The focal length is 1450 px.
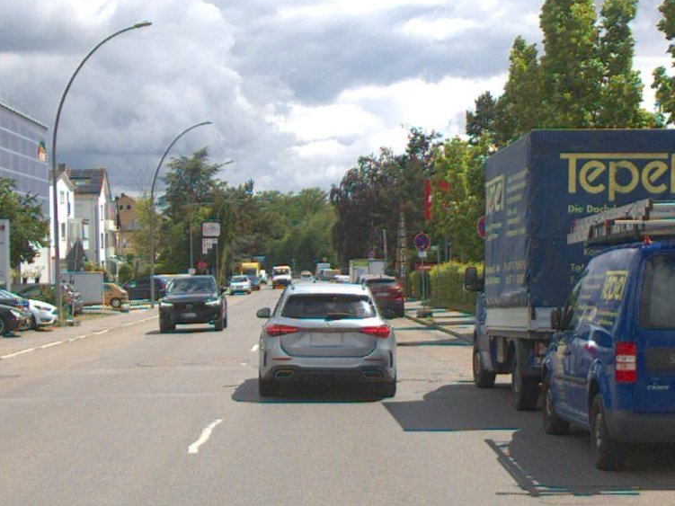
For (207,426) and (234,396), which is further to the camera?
(234,396)

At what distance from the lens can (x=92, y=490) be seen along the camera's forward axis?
10.8 metres

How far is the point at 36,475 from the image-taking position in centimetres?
1157

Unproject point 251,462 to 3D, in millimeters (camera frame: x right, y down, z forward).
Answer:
(-739, 1706, 12393)

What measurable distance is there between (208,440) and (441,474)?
9.85ft

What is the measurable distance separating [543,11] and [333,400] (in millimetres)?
20463

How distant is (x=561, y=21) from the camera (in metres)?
37.1

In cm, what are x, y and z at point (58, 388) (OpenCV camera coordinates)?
(-416, 193, 2170)

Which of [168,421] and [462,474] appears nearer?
[462,474]

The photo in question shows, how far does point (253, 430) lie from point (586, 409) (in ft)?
12.2

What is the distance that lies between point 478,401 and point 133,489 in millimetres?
8037

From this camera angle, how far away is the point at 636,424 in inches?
444

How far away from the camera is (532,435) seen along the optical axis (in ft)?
46.8

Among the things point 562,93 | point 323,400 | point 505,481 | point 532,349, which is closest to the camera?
point 505,481

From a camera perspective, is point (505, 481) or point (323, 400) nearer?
point (505, 481)

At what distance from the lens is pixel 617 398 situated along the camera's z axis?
1154 centimetres

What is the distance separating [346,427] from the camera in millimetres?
15215

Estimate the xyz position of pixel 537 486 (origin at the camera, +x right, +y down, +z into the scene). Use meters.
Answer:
(1.50, 1.68, 10.91)

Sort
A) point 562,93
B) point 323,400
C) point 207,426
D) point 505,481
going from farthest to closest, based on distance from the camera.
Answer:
point 562,93
point 323,400
point 207,426
point 505,481

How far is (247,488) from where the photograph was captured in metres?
11.0

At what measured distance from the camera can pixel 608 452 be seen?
11753 millimetres

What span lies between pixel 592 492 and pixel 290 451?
10.7ft

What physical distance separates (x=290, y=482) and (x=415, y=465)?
1.43 metres
